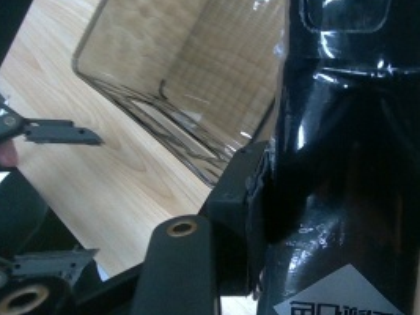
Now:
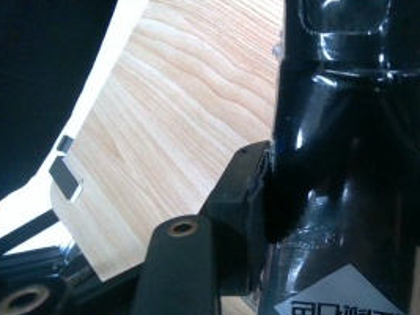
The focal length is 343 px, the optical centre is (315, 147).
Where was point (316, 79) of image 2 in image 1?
moved
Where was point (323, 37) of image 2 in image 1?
moved
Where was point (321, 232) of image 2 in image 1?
moved
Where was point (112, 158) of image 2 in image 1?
[33, 71]
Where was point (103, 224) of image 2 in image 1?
hidden
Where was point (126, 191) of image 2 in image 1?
[45, 95]
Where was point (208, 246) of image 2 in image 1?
on the gripper
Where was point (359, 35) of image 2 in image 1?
moved
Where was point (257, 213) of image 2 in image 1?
on the gripper
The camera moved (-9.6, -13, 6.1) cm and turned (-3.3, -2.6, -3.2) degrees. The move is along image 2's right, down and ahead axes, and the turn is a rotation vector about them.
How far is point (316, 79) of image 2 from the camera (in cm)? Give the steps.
Match in image 1: it moved, so can't triangulate
Depth ≈ 7.5 cm
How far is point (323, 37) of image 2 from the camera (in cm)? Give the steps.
Match in image 1: it moved, so can't triangulate
Depth ≈ 7.3 cm
